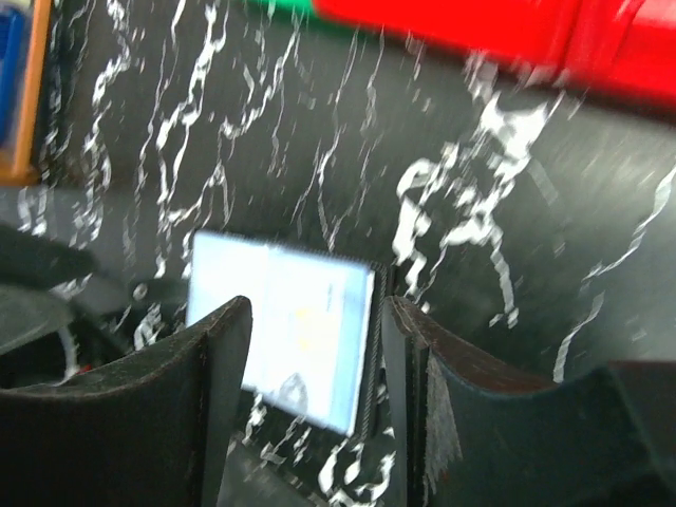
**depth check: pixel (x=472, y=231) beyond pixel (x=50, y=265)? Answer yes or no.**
no

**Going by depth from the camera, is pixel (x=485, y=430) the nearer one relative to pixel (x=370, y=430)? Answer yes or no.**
yes

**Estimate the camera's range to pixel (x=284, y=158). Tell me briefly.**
I'd estimate 10.1 inches.

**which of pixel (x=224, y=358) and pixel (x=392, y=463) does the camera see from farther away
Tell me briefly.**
Pixel (x=392, y=463) lies farther out.

